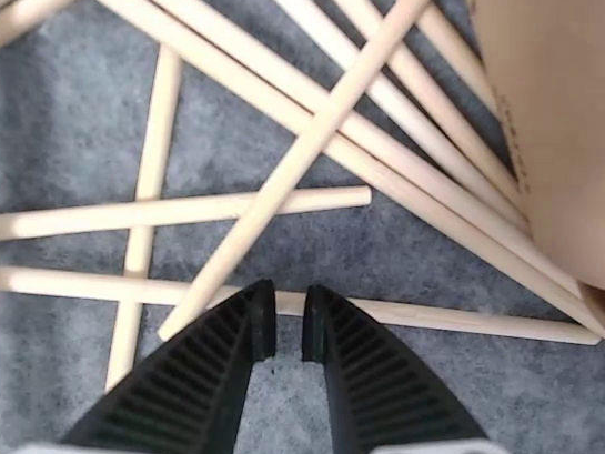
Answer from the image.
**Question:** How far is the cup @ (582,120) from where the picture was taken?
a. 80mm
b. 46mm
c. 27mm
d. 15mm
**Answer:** a

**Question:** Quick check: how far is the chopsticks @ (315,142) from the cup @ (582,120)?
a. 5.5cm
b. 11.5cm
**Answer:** a

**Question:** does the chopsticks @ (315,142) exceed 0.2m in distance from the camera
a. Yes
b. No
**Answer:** b

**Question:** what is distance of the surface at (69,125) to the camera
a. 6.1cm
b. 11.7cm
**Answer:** b

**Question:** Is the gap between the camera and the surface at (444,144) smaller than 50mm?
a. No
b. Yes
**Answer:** a

